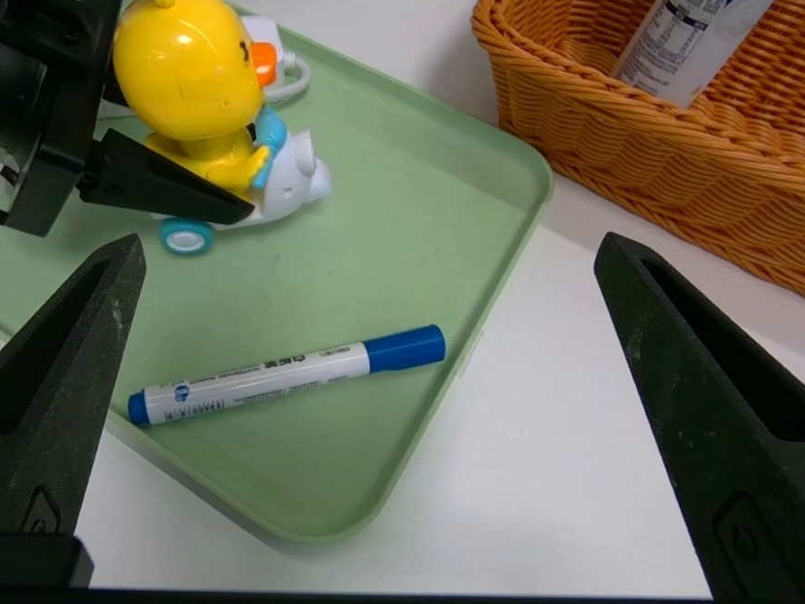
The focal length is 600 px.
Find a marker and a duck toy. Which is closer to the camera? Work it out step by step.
Marker: at (284, 372), depth: about 26.3 cm
Duck toy: at (198, 96), depth: about 22.1 cm
Comparison: 22.1 < 26.3
Answer: duck toy
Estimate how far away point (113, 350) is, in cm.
10.5
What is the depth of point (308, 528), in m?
0.244
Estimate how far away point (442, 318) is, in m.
0.303
